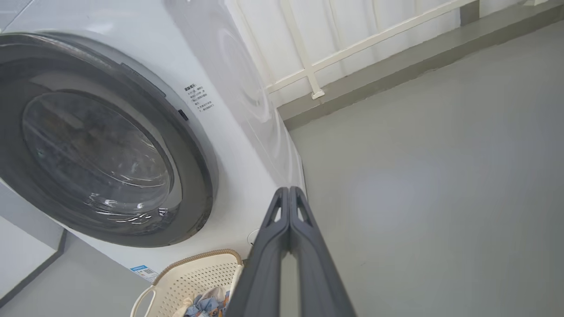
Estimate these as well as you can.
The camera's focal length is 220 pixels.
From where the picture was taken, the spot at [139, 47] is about 30.5 centimetres away.
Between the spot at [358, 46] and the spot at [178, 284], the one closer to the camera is the spot at [178, 284].
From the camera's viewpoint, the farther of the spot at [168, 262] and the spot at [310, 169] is the spot at [310, 169].
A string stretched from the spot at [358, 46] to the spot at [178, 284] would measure 116.9 centimetres.
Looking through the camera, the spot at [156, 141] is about 36.6 centimetres away.
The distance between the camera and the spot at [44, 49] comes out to 27.4 centimetres.
